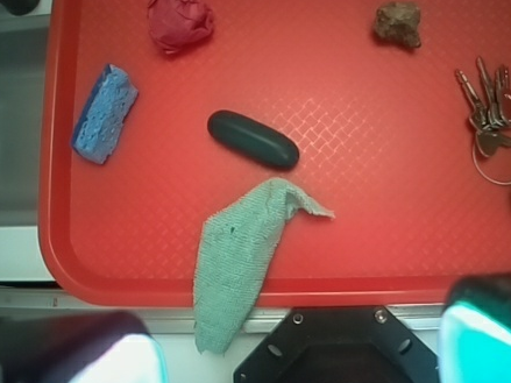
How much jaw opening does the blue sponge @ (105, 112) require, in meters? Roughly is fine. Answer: 0.03
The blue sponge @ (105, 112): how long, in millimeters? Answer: 69
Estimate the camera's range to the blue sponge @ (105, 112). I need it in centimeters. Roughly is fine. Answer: 27
